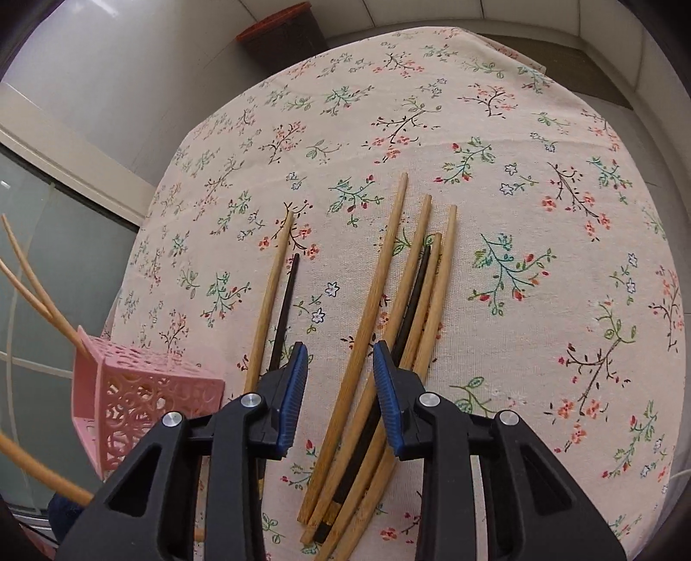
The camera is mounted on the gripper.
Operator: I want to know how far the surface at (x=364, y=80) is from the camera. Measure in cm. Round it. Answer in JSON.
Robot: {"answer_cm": 21}
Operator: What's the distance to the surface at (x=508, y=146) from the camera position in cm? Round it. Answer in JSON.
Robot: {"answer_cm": 14}
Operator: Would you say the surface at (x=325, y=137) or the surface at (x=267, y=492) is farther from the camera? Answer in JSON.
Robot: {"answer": "surface at (x=325, y=137)"}
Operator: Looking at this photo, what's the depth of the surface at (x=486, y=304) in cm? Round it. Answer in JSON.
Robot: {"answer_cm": 12}
